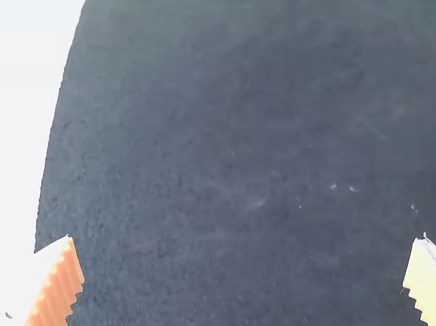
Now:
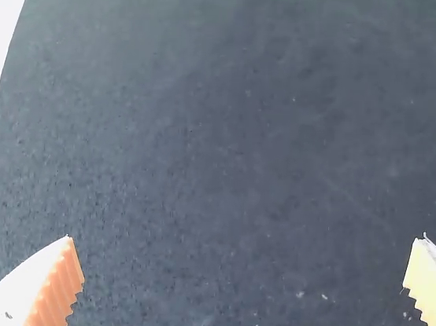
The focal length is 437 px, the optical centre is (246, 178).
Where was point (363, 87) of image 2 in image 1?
[378, 60]
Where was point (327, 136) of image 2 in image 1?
[353, 90]
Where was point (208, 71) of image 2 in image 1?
[261, 42]
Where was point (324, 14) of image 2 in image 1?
[349, 10]
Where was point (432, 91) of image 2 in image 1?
[431, 66]
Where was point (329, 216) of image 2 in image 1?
[355, 141]
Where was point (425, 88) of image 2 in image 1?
[425, 64]
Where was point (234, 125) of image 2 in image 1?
[283, 79]
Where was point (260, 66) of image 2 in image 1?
[302, 41]
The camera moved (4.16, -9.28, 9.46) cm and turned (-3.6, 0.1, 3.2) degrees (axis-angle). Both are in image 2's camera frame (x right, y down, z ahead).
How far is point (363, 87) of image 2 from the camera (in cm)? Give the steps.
Same point in image 1: (378, 60)
Lens distortion: too large to triangulate
Estimated depth ≈ 35.5 cm
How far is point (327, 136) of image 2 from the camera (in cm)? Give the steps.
Same point in image 1: (353, 90)
Lens distortion: too large to triangulate
Estimated depth ≈ 33.6 cm
